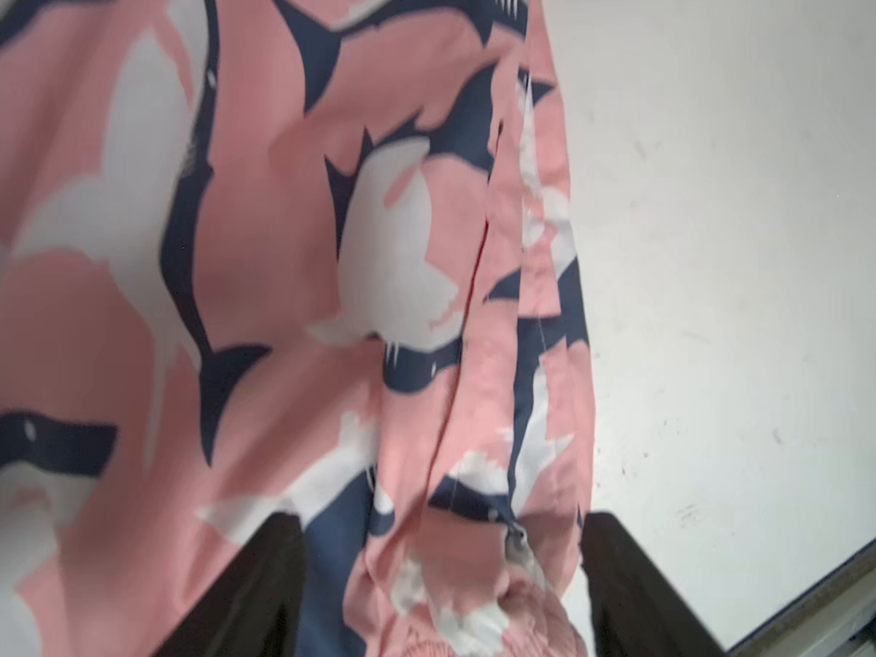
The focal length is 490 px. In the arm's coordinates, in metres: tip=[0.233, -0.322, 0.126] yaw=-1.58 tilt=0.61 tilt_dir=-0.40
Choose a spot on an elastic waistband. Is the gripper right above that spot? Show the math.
Elastic waistband: at (467, 652)
Going straight down, the gripper lands at: (378, 412)
Offset right in the image ≈ 0.024 m
Offset up in the image ≈ -0.067 m
Image right, in the arm's axes = (cos(yaw), sin(yaw)) = (cos(-1.58), sin(-1.58)) = (-0.009, -1.000)
Image up, in the arm's axes = (-sin(yaw), cos(yaw)) = (1.000, -0.009)
Move = offset right · image right + offset up · image up = 0.024 · (-0.009, -1.000) + (-0.067) · (1.000, -0.009) = (-0.067, -0.023) m
Target = tip + move = (0.233, -0.322) + (-0.067, -0.023) = (0.166, -0.345) m
Distance to move = √((-0.067)² + (-0.023)²) = 0.071 m
Lined up (within 0.02 m)? 0.071 ≥ 0.02, so no
